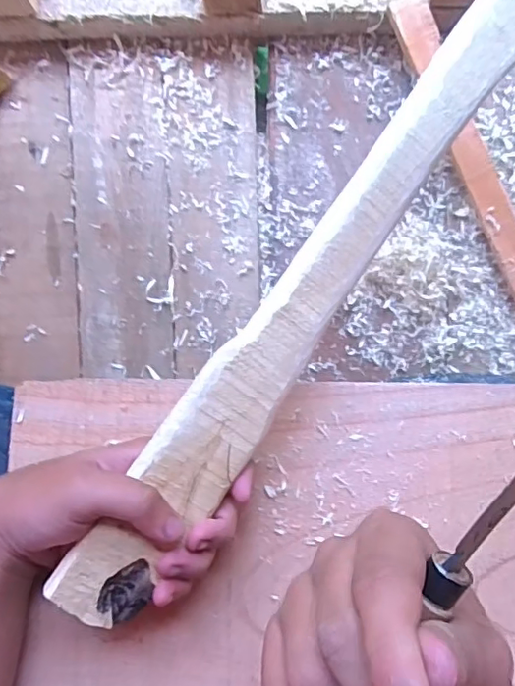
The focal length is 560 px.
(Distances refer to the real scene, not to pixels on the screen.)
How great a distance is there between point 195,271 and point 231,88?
18.0 cm

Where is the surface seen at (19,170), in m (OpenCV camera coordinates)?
(-0.232, -0.168, 0.587)

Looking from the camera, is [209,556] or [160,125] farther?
[160,125]

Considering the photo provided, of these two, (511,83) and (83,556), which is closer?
(83,556)

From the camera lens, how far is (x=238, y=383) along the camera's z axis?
295mm

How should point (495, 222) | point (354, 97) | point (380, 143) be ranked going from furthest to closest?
point (354, 97) > point (495, 222) > point (380, 143)

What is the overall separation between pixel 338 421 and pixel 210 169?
334 mm

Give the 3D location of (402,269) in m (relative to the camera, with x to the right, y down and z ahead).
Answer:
(0.138, -0.069, 0.530)

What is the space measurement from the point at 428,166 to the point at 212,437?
0.197m

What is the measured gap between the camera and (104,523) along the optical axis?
0.275 m

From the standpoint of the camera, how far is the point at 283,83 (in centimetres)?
57.1

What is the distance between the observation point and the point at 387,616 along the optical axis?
0.144 meters

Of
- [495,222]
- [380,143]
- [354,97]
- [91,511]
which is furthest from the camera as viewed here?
[354,97]

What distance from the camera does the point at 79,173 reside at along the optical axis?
581 millimetres

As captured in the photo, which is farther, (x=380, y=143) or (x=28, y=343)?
(x=28, y=343)

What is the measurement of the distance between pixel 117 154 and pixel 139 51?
101mm

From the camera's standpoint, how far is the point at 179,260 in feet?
1.856

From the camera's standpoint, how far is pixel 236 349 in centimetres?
29.5

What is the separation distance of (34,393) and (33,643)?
5.78 inches

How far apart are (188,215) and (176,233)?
0.021 m

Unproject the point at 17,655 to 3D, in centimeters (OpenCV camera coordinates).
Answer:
(-13.3, 17.3, 30.7)

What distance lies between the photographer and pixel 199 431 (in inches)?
11.34

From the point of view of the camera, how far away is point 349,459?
1.073 ft
